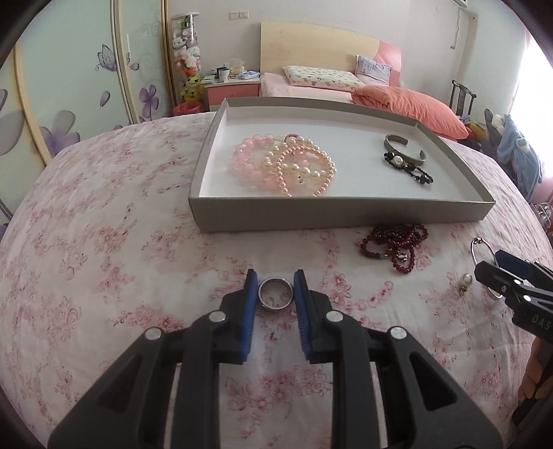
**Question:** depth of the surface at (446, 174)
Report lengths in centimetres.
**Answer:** 23.0

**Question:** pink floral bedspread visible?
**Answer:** Yes

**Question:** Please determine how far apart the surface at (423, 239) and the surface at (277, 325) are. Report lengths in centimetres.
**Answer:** 14.2

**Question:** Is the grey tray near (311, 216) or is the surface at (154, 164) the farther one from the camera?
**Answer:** surface at (154, 164)

